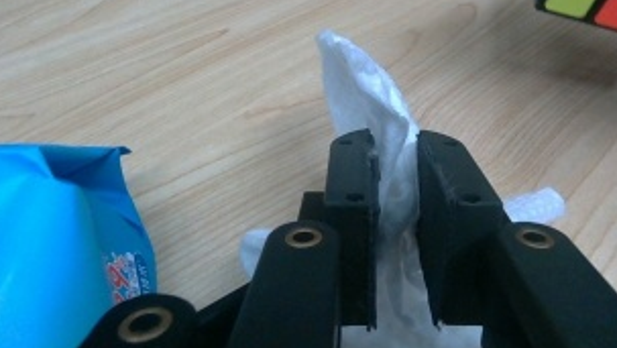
Prompt: Could you estimate how far pixel column 514, row 82 is from the camera?
a: 0.325 m
b: 0.191 m
Response: b

Prompt: is pixel column 141, row 78 behind pixel column 438, row 342 depth-wise
a: No
b: Yes
Response: b

Prompt: Next, the distance between pixel column 141, row 78 and pixel column 438, row 342.
a: 0.097 m
b: 0.032 m
c: 0.056 m
d: 0.167 m
Response: d

Prompt: need distance pixel column 514, row 82 to pixel column 29, row 328
a: 0.390 m
b: 0.093 m
c: 0.191 m
d: 0.798 m
Response: c

Prompt: Compared with pixel column 367, row 165, is pixel column 508, row 161 farther from the camera?
a: Yes
b: No
Response: a

